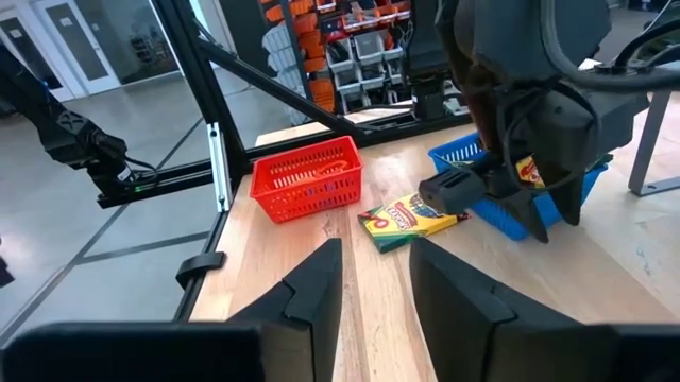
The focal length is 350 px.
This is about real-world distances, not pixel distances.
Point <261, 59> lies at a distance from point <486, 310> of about 389.9cm.
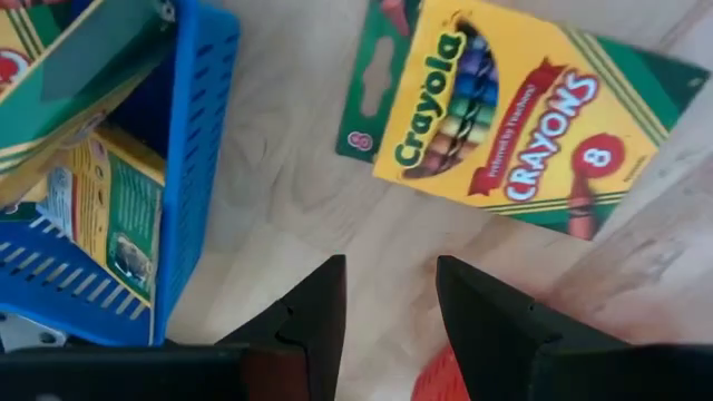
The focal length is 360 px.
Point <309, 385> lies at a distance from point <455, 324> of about 4.4cm.
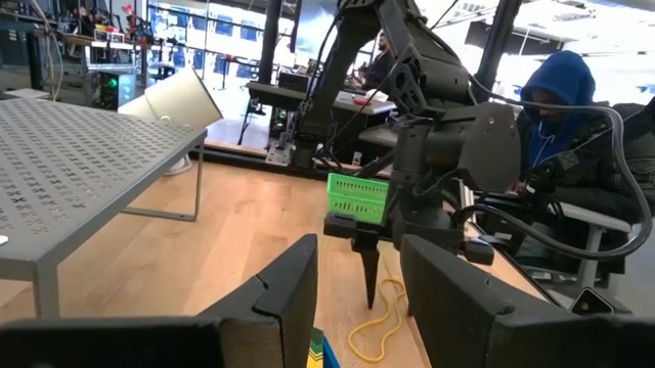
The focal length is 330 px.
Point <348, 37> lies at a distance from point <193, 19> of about 401.5cm.
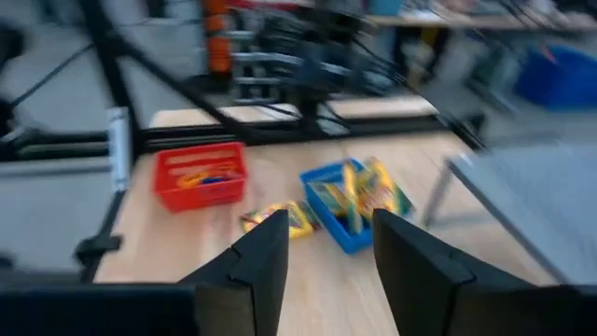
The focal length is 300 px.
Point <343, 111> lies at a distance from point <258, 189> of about 35.8cm.
